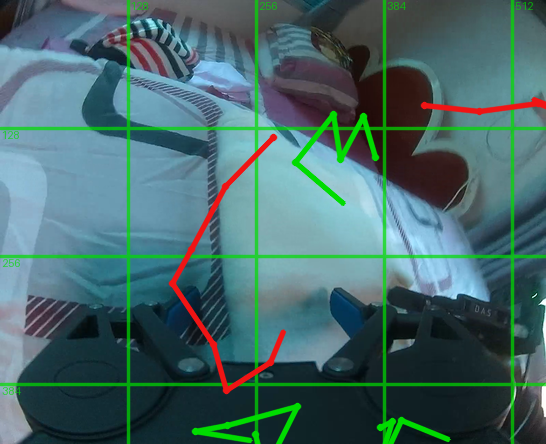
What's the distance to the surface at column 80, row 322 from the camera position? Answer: 73mm
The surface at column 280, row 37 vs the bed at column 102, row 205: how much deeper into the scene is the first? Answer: 953mm
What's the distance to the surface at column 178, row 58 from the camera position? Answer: 512mm
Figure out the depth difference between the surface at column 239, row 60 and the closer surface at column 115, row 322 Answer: 935mm
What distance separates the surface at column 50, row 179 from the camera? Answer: 119mm
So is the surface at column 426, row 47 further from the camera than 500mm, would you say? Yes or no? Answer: Yes
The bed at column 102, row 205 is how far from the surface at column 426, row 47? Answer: 1780mm
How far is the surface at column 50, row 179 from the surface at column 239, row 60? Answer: 1207mm
